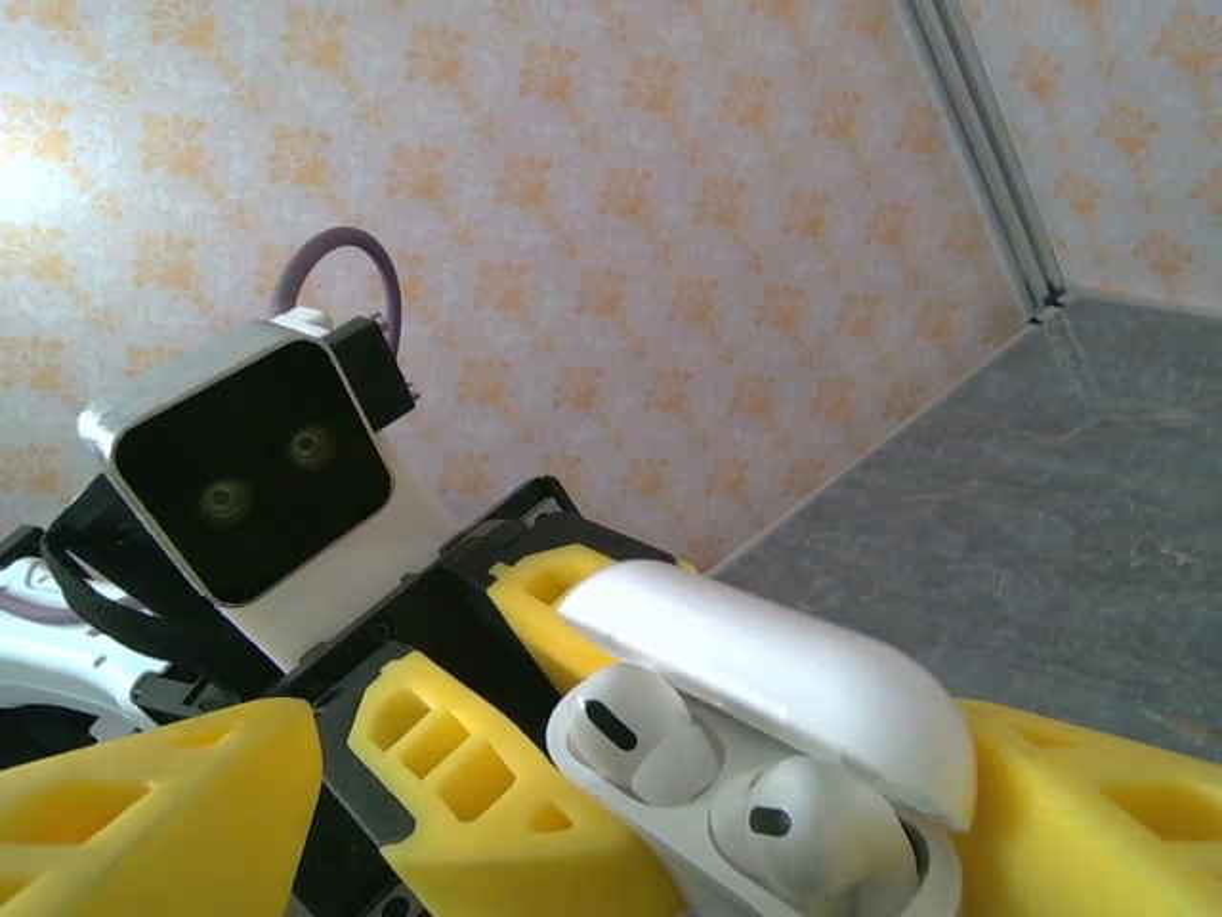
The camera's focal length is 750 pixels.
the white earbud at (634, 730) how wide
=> I'd say 2.0cm.
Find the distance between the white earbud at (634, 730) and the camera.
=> Its depth is about 9.4cm.
